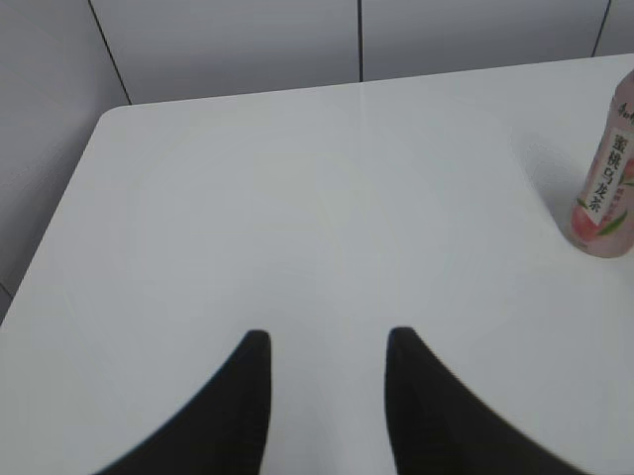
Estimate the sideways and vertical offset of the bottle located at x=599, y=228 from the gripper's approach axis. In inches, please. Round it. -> Go 9 in right and 3 in down.
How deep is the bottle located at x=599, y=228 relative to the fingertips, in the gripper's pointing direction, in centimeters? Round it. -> About 27 cm.
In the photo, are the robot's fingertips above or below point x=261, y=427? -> The robot's fingertips appear above point x=261, y=427 in the photo.
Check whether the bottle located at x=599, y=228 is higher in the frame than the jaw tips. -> Yes.
